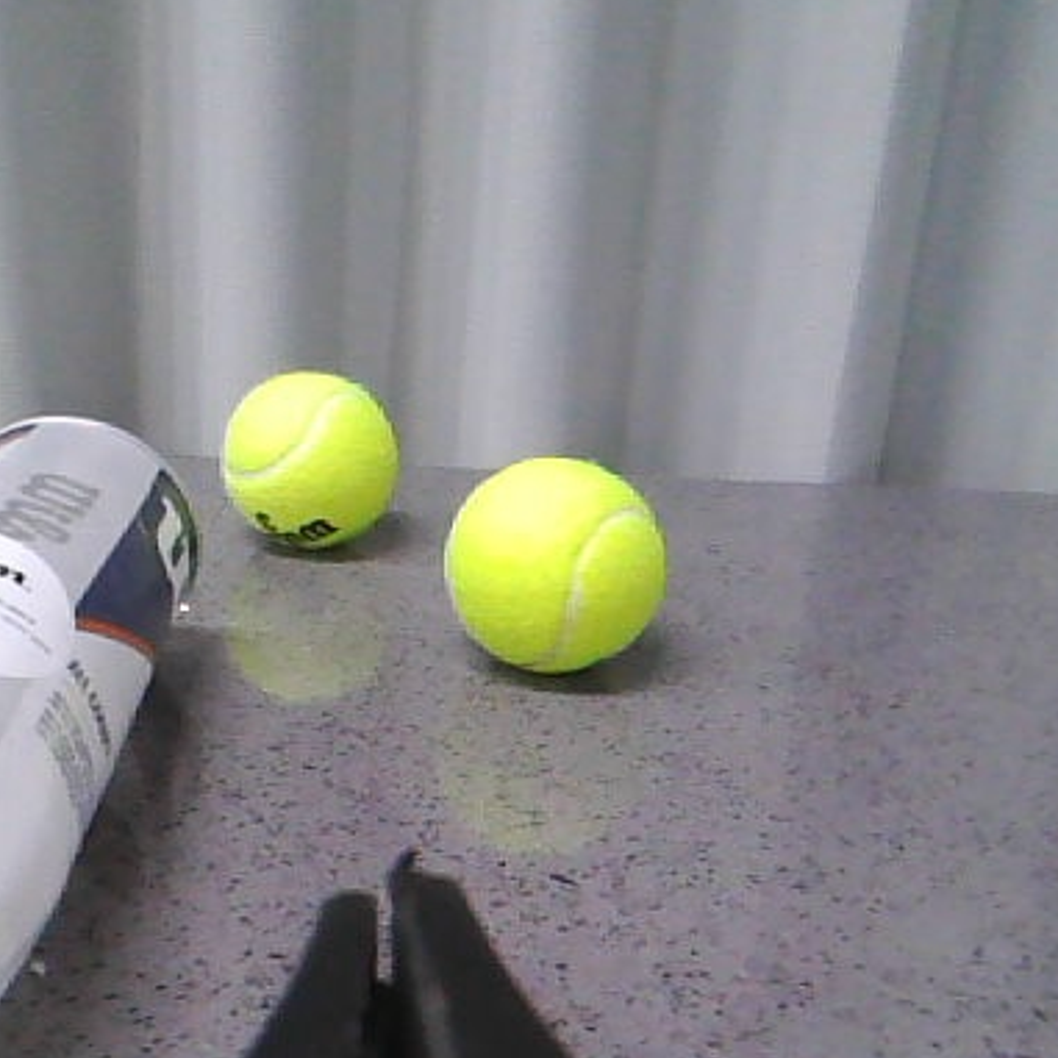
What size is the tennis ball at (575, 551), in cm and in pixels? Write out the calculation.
Actual size ≈ 6.4 cm
Opposite edges: (460, 610), (651, 514)
Apparent size = √((651 - 460)² + (610 - 514)²) = 214 px
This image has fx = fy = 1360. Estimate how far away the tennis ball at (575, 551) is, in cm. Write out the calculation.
Distance from the camera = focal length × actual size / apparent size = 1360 × 6.4 / 214 = 40.7 cm
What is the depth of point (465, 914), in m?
0.107
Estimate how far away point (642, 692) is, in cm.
41.1
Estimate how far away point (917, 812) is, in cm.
34.9
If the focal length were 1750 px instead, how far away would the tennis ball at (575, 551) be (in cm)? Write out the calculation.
Distance from the camera = focal length × actual size / apparent size = 1750 × 6.4 / 214 = 52.3 cm
